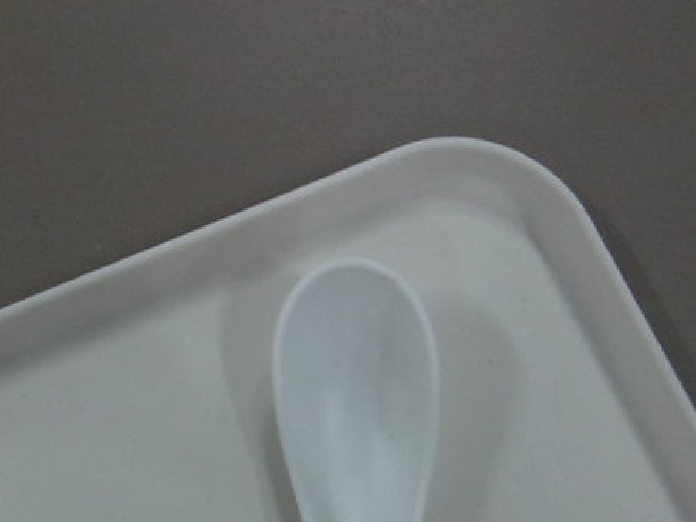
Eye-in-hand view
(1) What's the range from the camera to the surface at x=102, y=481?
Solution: 0.158 m
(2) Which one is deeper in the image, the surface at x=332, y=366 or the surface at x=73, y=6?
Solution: The surface at x=73, y=6
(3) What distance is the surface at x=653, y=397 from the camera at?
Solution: 0.171 m
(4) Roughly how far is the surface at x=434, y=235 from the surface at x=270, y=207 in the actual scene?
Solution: 0.042 m
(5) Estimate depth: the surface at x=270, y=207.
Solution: 0.170 m
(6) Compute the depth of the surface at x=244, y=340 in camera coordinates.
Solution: 0.170 m
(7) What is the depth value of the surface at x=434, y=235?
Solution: 0.181 m
